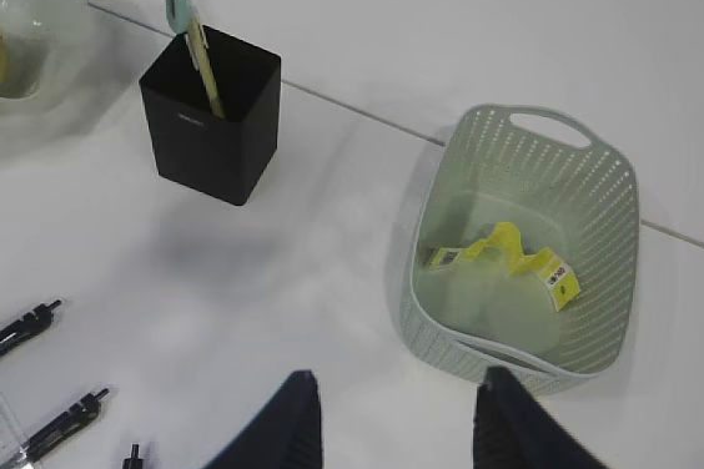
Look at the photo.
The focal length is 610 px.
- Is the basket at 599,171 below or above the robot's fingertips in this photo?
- above
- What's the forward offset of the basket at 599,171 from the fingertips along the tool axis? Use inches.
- 14.8 inches
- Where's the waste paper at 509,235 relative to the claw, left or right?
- right
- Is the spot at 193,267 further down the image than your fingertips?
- no
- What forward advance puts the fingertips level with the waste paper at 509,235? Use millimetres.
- 356 millimetres
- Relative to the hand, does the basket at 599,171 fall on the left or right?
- right
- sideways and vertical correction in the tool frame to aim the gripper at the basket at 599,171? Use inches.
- 6.7 inches right / 2.7 inches down
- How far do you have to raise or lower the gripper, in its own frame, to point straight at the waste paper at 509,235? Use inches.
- 4.5 inches down
